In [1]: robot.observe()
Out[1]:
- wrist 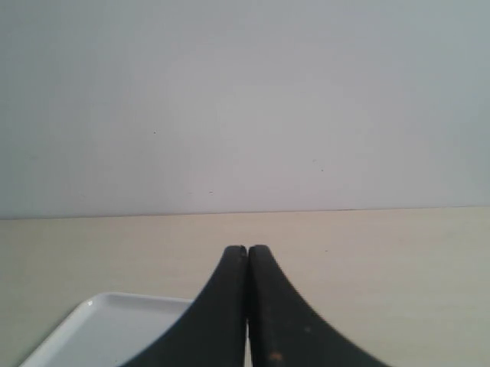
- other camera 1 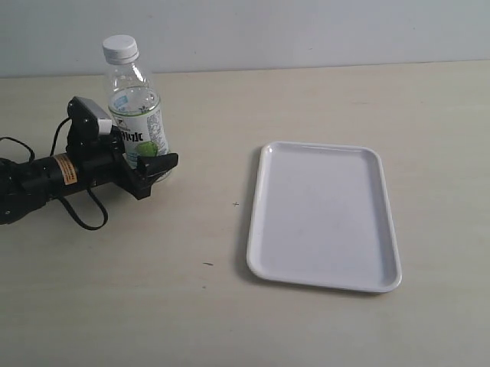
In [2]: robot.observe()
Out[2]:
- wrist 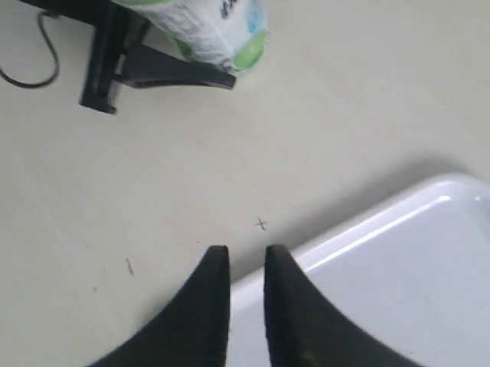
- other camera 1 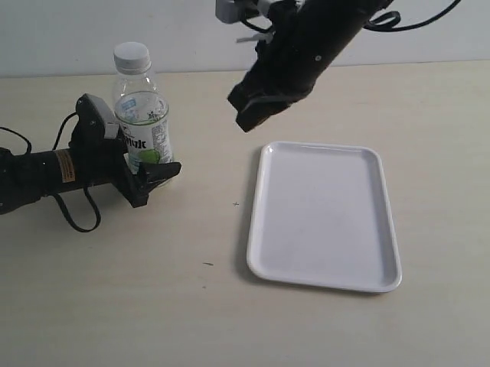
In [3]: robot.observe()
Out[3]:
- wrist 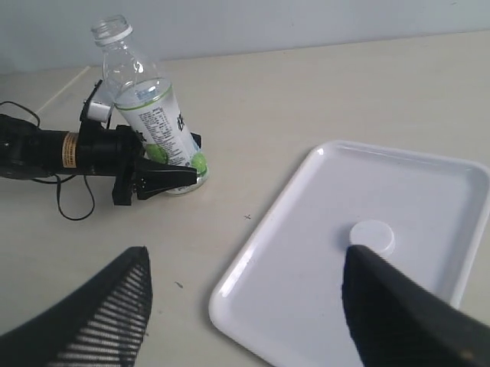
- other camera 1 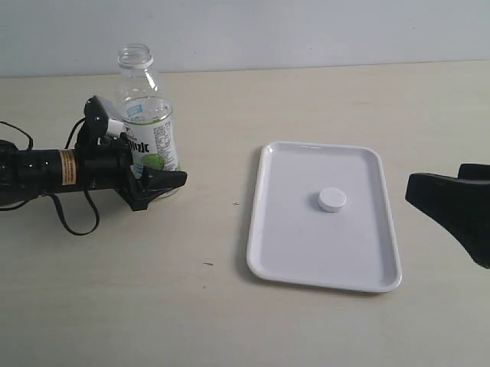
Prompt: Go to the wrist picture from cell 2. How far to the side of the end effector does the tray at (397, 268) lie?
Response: 102 mm to the right

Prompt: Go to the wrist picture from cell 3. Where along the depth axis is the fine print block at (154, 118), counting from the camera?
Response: 411 mm

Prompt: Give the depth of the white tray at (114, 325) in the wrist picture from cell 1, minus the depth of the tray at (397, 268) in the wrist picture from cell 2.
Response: 189 mm

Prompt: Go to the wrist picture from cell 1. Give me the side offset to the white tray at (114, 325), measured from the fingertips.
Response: 150 mm to the left

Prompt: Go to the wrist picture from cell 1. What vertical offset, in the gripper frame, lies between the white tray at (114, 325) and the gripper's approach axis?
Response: 251 mm down

